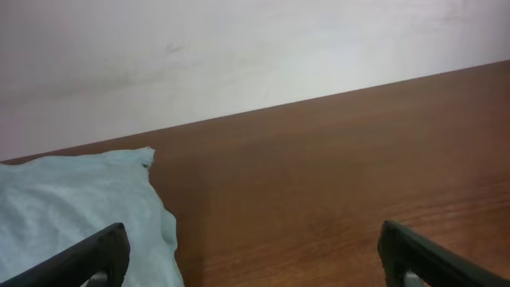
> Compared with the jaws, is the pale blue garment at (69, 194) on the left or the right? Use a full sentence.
From the hand's current position, the pale blue garment at (69, 194) is to the left.
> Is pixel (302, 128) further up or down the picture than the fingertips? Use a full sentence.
Pixel (302, 128) is further up in the picture.
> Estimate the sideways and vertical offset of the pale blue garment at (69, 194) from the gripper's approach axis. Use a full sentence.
To line the gripper up with the pale blue garment at (69, 194) in its own frame, it should move 166 mm left and 70 mm down.
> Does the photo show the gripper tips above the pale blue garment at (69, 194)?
No.
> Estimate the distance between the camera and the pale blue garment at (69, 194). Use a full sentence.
The pale blue garment at (69, 194) appears at a camera distance of 230 mm.
